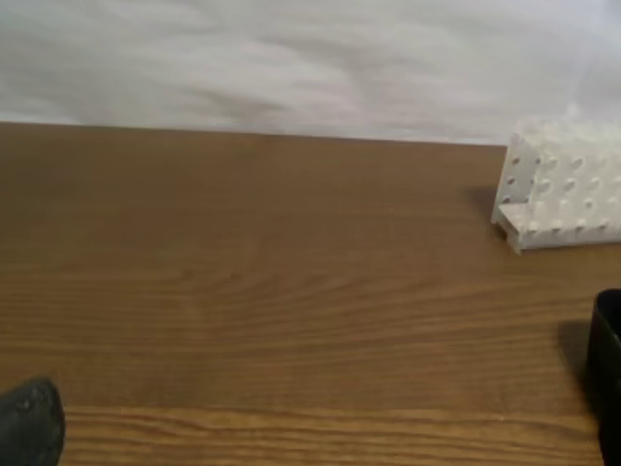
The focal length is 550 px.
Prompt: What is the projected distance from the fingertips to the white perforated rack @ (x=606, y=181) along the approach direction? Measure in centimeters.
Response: About 33.9 centimeters along the axis.

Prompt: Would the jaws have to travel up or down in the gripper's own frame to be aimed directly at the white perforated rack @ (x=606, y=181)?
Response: You'd move down.

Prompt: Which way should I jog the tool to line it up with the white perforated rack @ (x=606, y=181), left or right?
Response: I'd say right.

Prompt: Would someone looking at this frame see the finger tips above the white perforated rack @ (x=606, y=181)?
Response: No.

